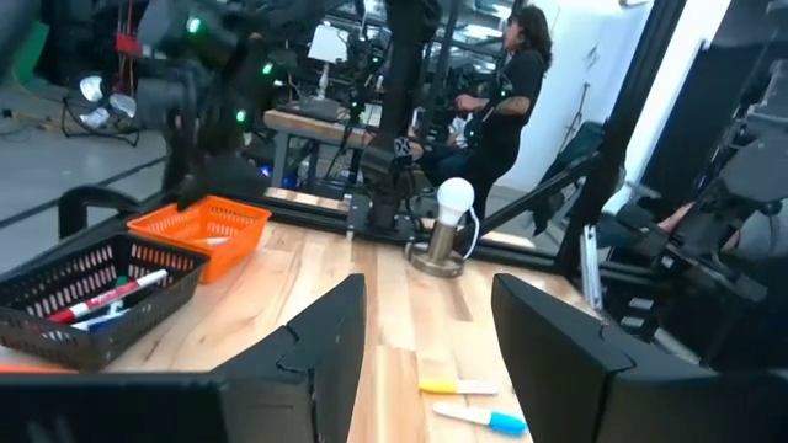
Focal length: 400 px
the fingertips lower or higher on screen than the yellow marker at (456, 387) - higher
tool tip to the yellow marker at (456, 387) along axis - 22.6 cm
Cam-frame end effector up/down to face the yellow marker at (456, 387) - down
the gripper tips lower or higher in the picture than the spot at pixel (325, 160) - lower
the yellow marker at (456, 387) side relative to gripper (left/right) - right
